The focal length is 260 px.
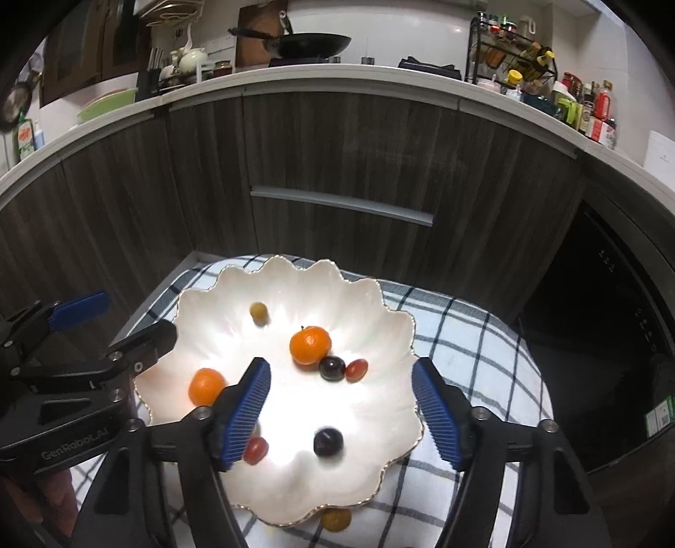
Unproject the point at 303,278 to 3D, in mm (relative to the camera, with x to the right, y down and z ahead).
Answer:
(-47, -16, 320)

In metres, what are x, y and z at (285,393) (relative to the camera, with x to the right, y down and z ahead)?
(-0.059, 0.109, 0.258)

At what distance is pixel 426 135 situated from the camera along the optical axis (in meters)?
0.53

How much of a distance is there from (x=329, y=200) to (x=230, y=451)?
743 mm

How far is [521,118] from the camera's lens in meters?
0.41

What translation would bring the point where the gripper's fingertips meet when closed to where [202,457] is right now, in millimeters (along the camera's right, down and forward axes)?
(-41, 11, -74)

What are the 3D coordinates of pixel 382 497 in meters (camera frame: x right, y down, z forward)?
(0.039, 0.194, 0.186)

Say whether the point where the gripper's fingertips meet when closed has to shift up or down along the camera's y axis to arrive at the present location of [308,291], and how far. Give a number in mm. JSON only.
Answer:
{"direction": "up", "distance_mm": 36}

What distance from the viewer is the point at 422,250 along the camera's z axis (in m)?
0.76

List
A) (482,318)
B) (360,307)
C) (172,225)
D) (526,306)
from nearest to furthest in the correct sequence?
(360,307)
(482,318)
(526,306)
(172,225)

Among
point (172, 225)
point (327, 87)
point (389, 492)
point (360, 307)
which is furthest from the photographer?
point (172, 225)

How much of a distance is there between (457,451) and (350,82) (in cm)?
70.2

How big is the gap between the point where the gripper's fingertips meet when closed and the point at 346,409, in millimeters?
147

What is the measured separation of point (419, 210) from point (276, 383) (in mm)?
602

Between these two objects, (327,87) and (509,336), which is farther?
(327,87)

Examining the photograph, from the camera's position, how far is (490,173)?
53.9 centimetres

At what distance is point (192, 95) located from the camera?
549 mm

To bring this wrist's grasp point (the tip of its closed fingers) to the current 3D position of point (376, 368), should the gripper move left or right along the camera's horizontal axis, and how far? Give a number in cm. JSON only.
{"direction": "right", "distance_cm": 3.7}

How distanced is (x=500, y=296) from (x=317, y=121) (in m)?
0.80

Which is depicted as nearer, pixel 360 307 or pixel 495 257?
pixel 360 307

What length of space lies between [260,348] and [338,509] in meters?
0.20

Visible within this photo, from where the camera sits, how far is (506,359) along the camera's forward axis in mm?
292

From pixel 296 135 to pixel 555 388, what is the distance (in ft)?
3.18

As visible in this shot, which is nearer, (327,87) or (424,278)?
(327,87)

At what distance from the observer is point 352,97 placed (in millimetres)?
515

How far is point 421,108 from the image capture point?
491mm

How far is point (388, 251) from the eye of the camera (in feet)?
2.63
